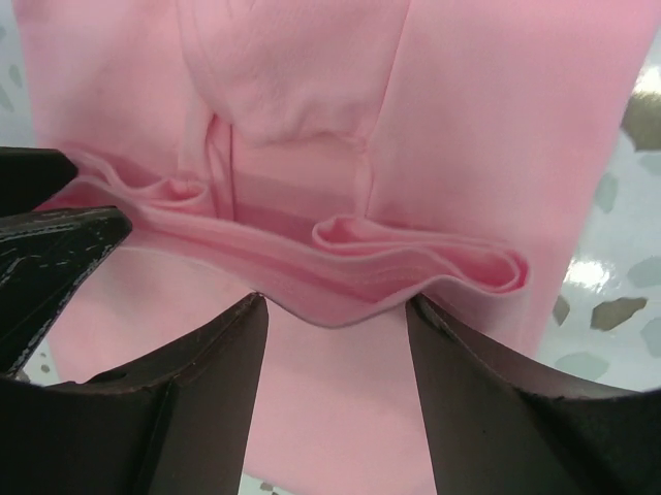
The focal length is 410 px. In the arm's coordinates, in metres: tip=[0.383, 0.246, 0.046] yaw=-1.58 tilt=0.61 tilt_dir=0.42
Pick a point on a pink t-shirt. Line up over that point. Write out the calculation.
Pink t-shirt: pixel (341, 159)
Where the gripper would land: (337, 298)
Error right in the image: about -0.006 m
Error up in the image: about 0.048 m
Image right, in the arm's axes = (cos(yaw), sin(yaw)) = (cos(-1.58), sin(-1.58)) = (-0.009, -1.000)
Image up, in the arm's axes = (-sin(yaw), cos(yaw)) = (1.000, -0.009)
Move = error right * image right + error up * image up = -0.006 * (-0.009, -1.000) + 0.048 * (1.000, -0.009) = (0.048, 0.006) m
Target = tip + move = (0.383, 0.246) + (0.048, 0.006) = (0.431, 0.252) m
Distance to move = sqrt(0.048^2 + 0.006^2) = 0.048 m
Lined up already (within 0.02 m)? 0.048 >= 0.02, so no
